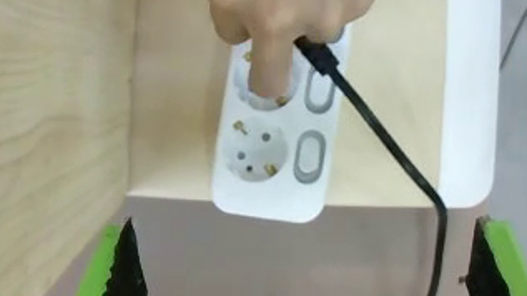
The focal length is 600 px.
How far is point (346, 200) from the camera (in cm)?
39.4
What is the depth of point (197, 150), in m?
0.384
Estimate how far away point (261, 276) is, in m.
0.440
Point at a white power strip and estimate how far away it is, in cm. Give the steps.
Pixel: (271, 143)
Edge pixels: (220, 125), (333, 143)
Size in pixels = sqrt((333 - 220)**2 + (143 - 125)**2) = 114 px
Actual size ~ 6.7 cm
Depth = focal length * actual size / size in pixels = 600 * 6.7 / 114 = 35.3 cm
